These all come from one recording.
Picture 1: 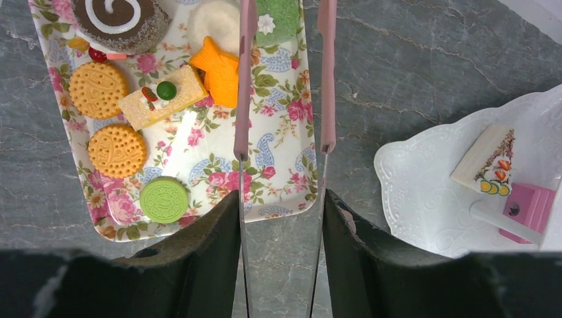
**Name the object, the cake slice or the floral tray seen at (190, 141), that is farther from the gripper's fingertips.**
The cake slice

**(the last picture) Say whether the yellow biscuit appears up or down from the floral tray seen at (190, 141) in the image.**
Up

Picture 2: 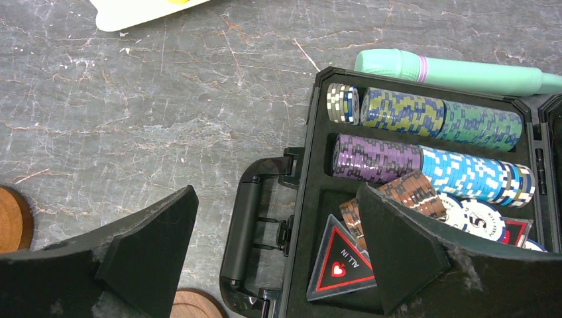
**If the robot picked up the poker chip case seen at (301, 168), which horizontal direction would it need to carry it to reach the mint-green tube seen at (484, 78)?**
Right

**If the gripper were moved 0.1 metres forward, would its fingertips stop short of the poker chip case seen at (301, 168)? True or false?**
False

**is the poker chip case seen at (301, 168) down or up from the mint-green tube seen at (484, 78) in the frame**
Down

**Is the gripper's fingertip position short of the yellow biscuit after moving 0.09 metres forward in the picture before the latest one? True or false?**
True

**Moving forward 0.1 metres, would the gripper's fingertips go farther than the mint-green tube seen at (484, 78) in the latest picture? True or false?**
False

